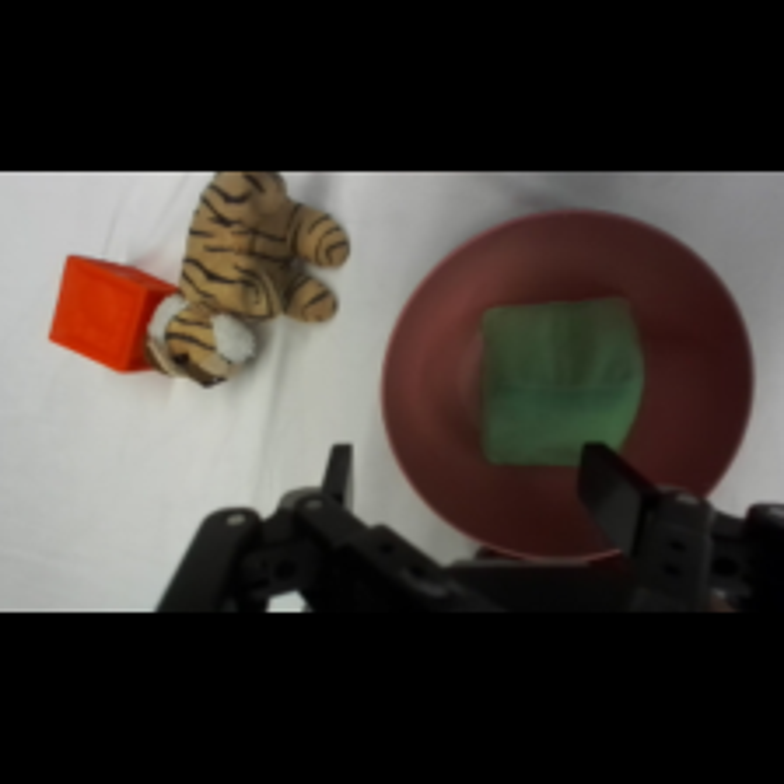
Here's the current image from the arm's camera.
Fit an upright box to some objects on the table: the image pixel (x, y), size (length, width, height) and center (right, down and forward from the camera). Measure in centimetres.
1. tiger plush toy: [243, 267], [12.4, 8.2, 7.6], [-8.5, -5.9, 25.5] cm

